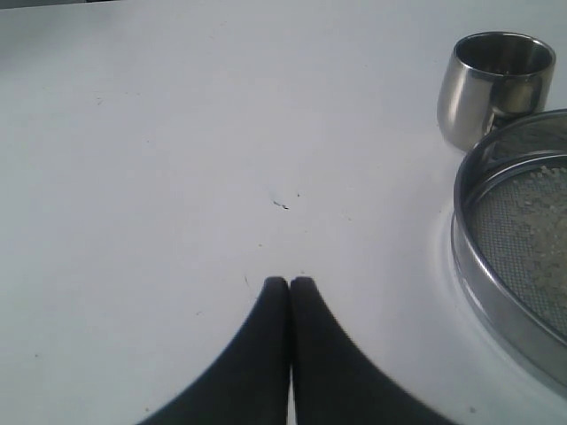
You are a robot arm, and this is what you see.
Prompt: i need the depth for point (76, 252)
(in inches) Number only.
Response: 12.3

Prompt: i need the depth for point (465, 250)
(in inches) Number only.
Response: 9.5

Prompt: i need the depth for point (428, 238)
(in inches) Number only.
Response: 11.6

